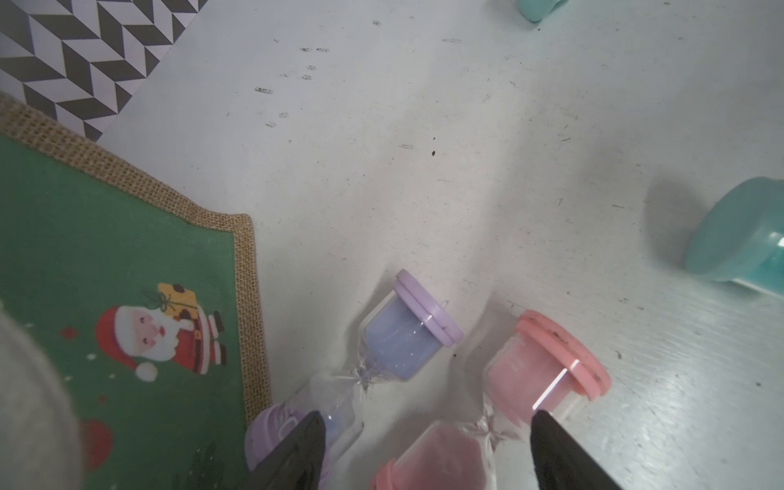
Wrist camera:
Operator: Does the pink hourglass at x=534, y=373 lie closer than 3.5 centimetres to the tips of the claw? Return a boolean.
Robot: false
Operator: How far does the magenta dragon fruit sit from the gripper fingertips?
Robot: This image doesn't seem to have a magenta dragon fruit in it.
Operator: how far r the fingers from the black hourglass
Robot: This image doesn't seem to have a black hourglass in it.
